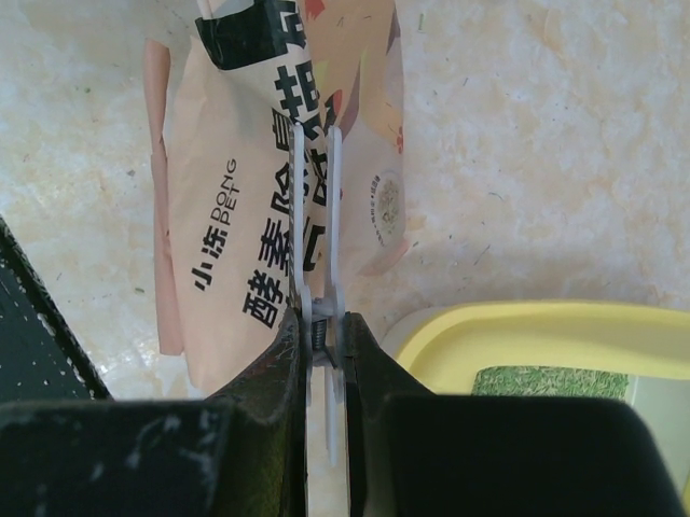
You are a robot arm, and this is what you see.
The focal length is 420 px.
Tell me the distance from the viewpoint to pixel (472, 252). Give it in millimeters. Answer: 389 millimeters.
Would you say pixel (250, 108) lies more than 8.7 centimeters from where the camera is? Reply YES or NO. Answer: YES.
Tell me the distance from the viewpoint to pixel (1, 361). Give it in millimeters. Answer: 287 millimeters.
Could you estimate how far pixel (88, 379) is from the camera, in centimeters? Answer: 30.9 centimeters.
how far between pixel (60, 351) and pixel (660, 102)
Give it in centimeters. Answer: 58.4 centimeters.
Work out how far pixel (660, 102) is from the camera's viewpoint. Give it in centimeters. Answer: 42.4 centimeters.
